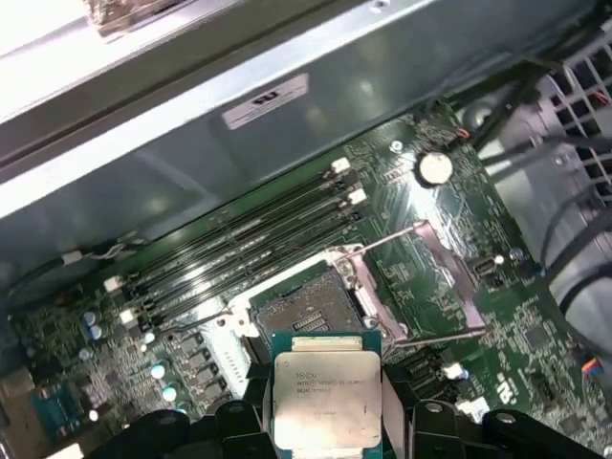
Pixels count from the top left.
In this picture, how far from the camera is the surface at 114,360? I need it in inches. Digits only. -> 9.1
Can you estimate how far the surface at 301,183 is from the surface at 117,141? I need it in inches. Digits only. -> 6.0
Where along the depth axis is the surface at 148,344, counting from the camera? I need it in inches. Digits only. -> 9.1
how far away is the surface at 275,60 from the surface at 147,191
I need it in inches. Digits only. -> 3.4
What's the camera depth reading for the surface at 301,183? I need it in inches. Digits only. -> 9.1
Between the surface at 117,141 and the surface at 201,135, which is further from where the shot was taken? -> surface at 201,135
